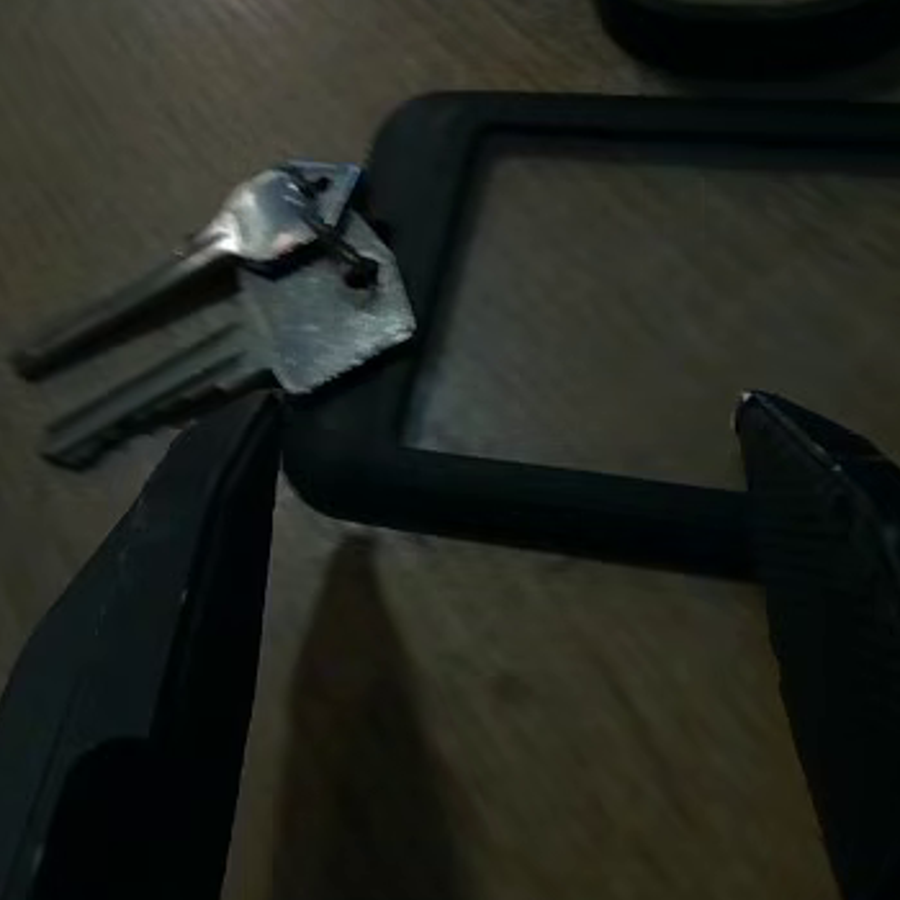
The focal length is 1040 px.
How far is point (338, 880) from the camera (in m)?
0.101
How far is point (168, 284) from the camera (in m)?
0.142
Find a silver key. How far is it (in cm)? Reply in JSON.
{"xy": [291, 204], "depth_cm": 14.3}
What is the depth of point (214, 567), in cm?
8.0
